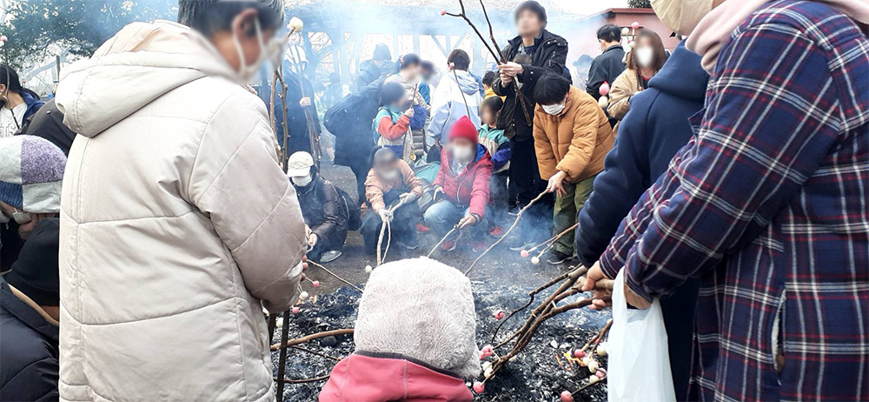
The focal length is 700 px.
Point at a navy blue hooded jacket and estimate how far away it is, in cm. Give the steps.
Position in the image: (641, 150)
Opposite edges: (580, 261), (695, 54)
Apparent span = √((695 - 580)² + (261 - 54)²) = 237 px
Physical span ≈ 55.9 cm
Depth = focal length · physical span / apparent span = 700 · 55.9 / 237 = 165.1 cm
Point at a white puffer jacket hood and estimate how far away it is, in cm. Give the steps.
Position in the image: (138, 72)
Opposite edges: (58, 105), (209, 43)
Apparent span = √((209 - 58)² + (105 - 43)²) = 163 px
Physical span ≈ 30.5 cm
Depth = focal length · physical span / apparent span = 700 · 30.5 / 163 = 131.0 cm
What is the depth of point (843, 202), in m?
1.191
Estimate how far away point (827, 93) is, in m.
1.178
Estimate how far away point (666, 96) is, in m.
1.601
